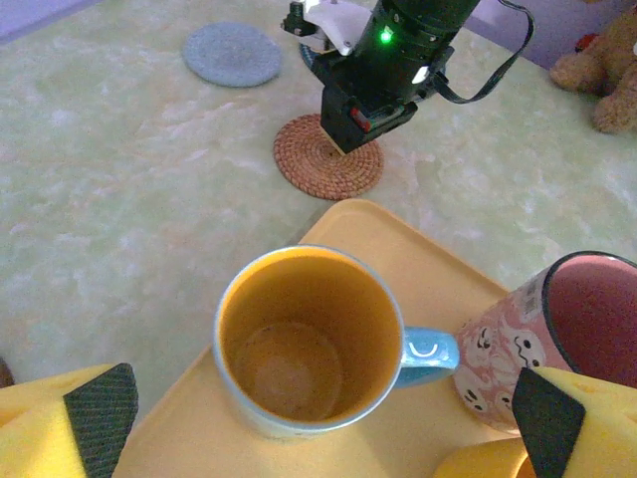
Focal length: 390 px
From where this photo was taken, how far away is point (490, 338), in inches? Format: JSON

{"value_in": 9.4}

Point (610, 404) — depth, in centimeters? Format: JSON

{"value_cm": 6.9}

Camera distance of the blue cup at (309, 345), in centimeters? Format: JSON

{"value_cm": 27.6}

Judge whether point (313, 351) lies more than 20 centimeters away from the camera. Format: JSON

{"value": true}

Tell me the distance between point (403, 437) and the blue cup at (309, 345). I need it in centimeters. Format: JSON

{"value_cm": 8.8}

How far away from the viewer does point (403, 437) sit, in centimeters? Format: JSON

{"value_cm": 26.3}

